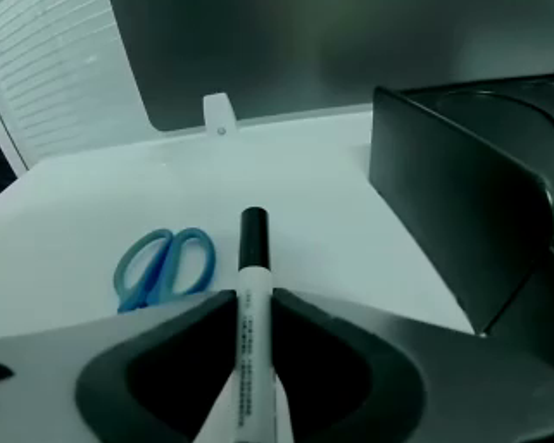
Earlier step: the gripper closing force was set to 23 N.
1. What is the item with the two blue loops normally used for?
Cutting things like paper
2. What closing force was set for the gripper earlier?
23 N
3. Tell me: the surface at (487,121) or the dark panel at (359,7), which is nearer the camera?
surface at (487,121)
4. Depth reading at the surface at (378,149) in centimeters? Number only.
18.5
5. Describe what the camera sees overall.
The gripper is holding an upright white marker with a black cap over a white surface. Other items rest on the surface, including blue-handled scissors on the left and a dark box-like object on the right. A dark panel stands along the back, and the whole picture has a greenish tint.
